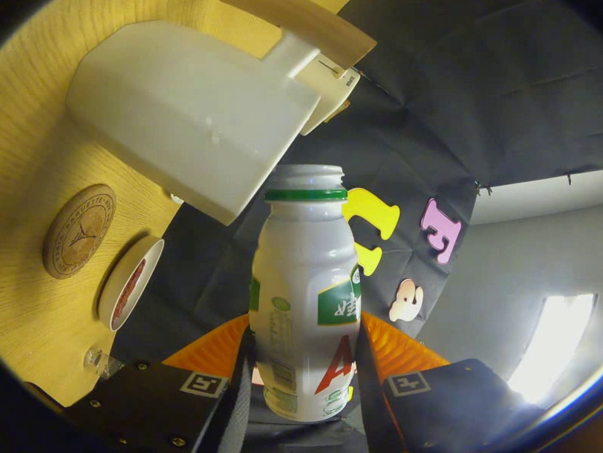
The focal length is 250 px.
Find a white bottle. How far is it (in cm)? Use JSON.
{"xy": [304, 297], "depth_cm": 9.8}
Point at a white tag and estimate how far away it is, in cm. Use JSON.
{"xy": [334, 87], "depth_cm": 47.8}
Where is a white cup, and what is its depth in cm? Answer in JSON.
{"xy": [182, 113], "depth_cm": 7.7}
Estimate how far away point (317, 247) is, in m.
0.102
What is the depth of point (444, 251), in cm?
137.0
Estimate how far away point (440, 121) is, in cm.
131.9
